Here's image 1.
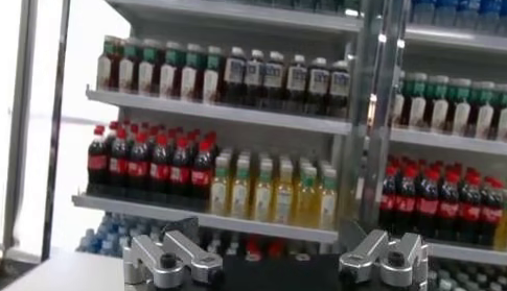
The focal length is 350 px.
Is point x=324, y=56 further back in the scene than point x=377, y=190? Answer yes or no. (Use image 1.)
Yes.
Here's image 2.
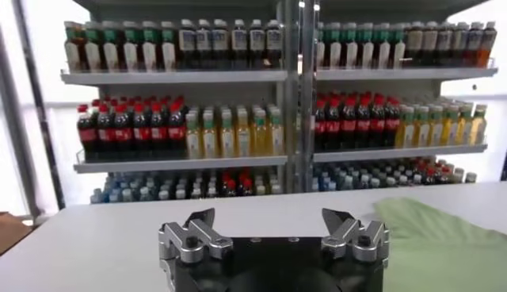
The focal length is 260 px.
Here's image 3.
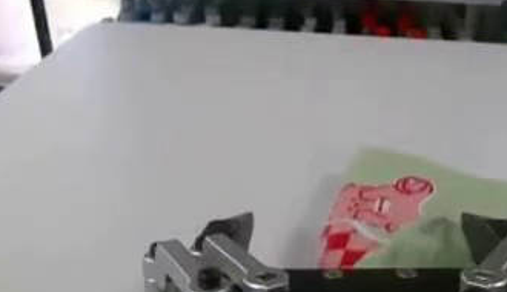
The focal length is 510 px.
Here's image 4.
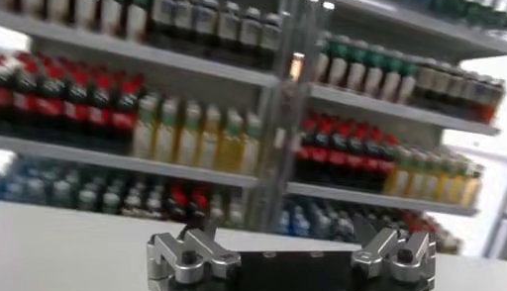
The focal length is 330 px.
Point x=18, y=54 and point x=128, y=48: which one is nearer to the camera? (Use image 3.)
point x=128, y=48
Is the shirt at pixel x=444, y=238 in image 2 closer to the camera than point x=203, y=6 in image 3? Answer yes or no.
Yes.
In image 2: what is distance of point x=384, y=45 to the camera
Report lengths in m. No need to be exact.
1.1
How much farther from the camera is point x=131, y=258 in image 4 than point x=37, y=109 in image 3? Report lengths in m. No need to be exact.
0.1
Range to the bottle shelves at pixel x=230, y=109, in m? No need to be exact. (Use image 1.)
1.1
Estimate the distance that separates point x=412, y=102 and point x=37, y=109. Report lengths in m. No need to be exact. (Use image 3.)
0.3
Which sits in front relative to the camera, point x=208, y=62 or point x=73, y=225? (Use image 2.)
point x=73, y=225
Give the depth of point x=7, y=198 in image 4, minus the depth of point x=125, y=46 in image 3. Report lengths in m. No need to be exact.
0.6
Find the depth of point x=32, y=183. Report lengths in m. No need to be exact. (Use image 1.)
1.9
